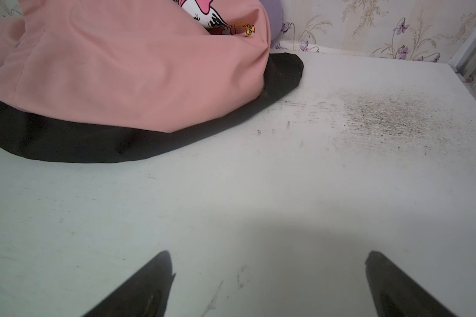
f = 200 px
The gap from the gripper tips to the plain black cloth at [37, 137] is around 286 mm.
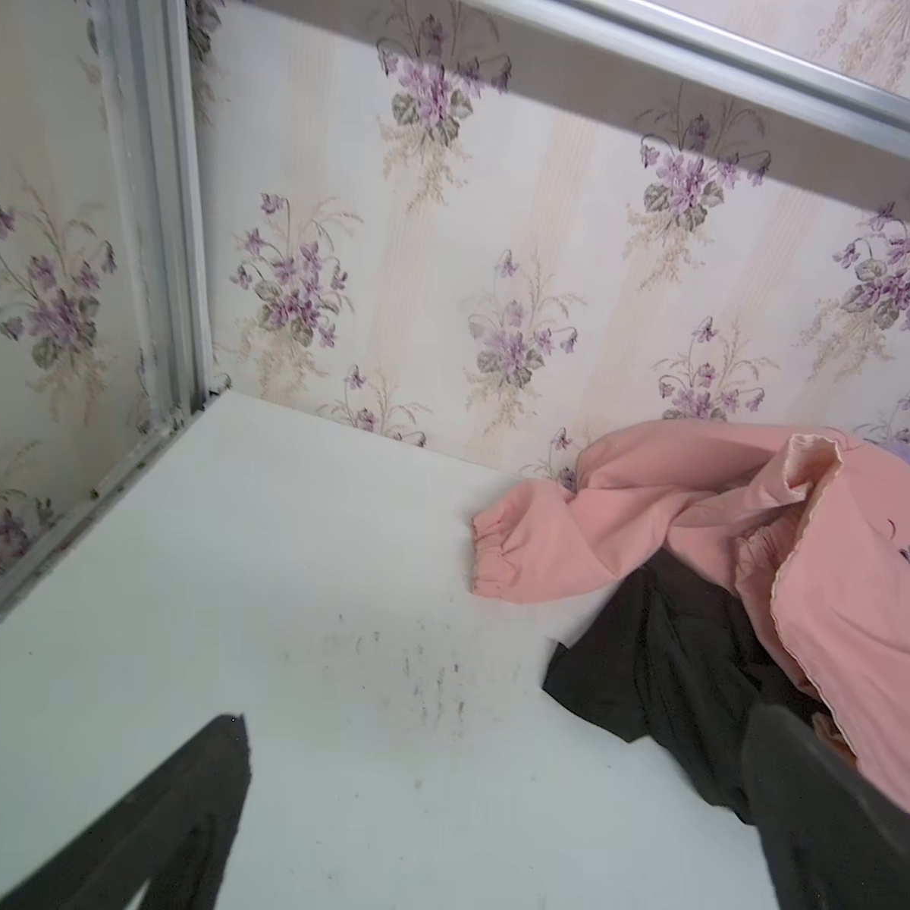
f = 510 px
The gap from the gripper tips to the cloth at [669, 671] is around 340 mm.
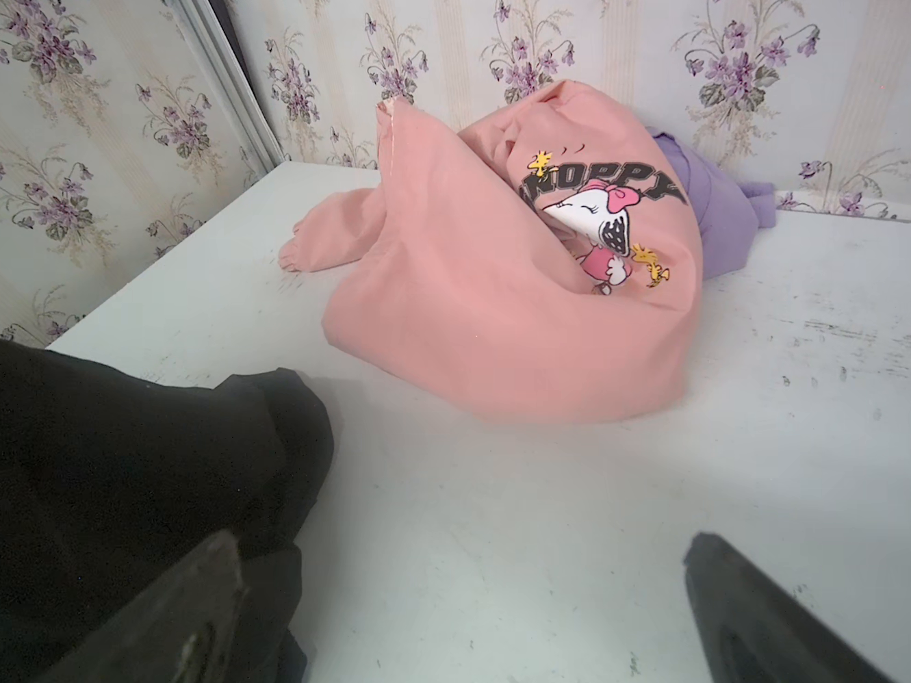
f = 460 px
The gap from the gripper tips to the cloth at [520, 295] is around 253 mm.
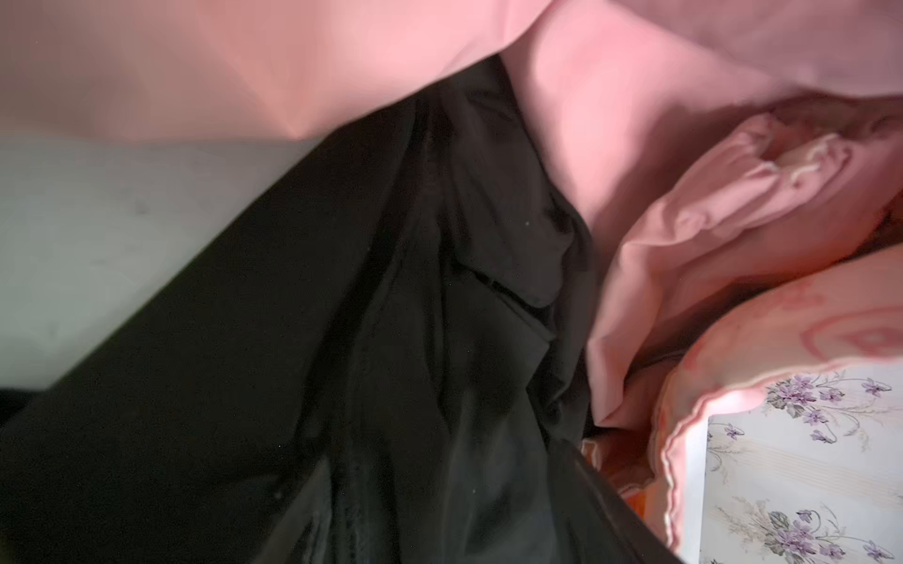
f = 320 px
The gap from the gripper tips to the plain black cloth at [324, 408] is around 39 mm.
